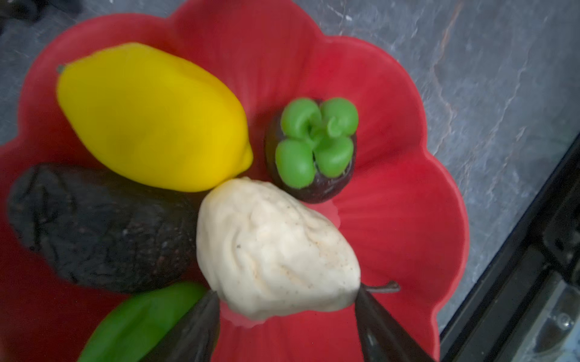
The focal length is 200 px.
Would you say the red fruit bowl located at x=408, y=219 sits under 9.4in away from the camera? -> yes
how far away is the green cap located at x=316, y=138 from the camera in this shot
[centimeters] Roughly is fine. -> 10cm
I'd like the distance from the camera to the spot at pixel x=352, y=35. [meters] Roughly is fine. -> 0.18m
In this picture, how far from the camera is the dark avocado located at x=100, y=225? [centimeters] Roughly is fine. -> 9cm
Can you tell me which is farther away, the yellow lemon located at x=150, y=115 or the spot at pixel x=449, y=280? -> the spot at pixel x=449, y=280
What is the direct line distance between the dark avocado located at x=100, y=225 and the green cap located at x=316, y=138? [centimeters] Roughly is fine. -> 10cm
